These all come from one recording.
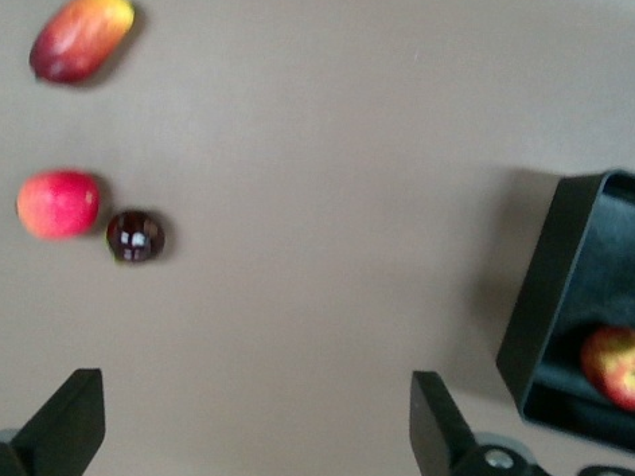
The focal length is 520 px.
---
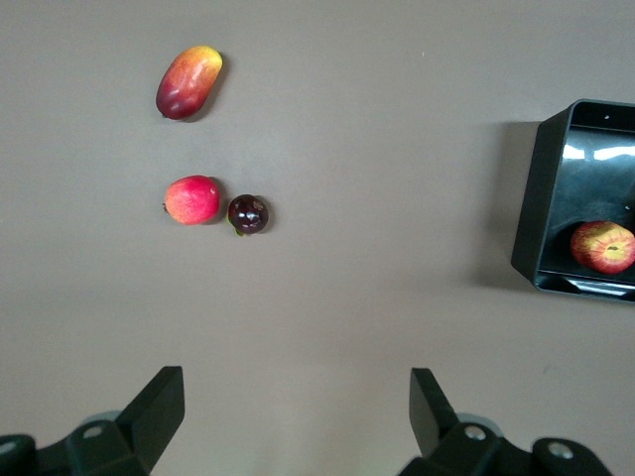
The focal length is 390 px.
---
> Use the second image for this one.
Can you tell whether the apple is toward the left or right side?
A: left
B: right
B: right
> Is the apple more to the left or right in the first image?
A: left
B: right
B: right
